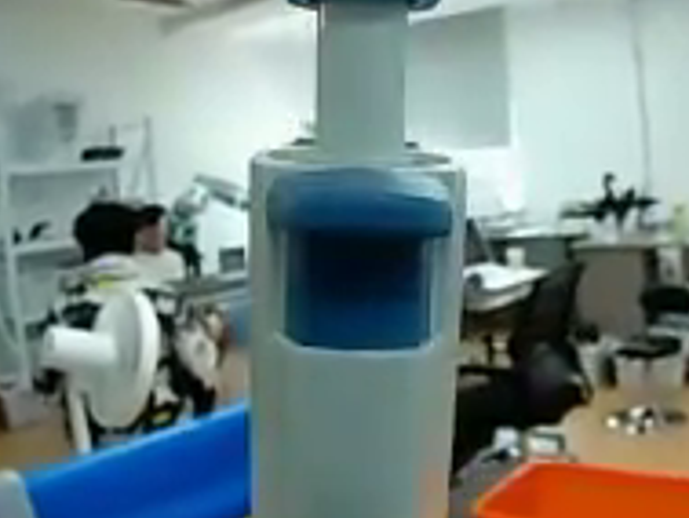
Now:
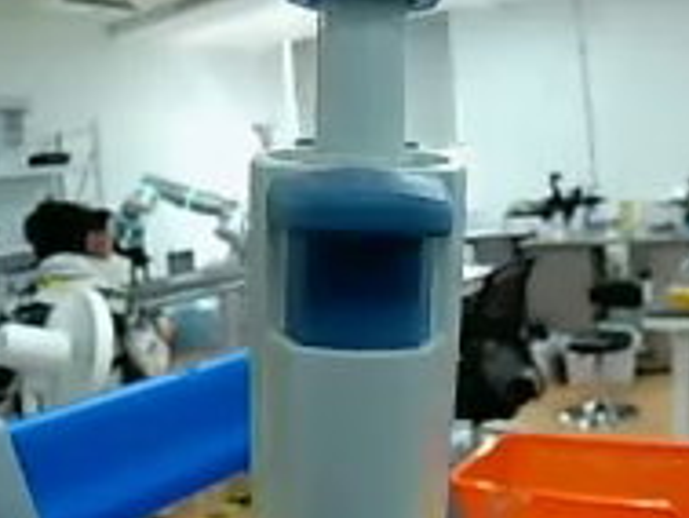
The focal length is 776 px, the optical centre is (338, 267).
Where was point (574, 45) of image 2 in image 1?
[628, 45]
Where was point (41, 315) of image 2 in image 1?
[89, 316]
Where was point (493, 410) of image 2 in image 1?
[538, 415]
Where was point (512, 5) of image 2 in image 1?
[566, 4]
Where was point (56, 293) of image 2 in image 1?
[104, 294]
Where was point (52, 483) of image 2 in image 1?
out of view
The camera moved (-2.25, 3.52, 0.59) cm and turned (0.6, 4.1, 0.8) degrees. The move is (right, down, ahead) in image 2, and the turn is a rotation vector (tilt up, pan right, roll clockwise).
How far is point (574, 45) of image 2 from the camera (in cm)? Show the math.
Same point in image 1: (628, 45)
Lens distortion: too large to triangulate
Depth by eye ≈ 518.1 cm
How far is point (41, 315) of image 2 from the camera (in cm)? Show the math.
Same point in image 1: (89, 316)
Lens distortion: too large to triangulate
Depth by eye ≈ 217.3 cm
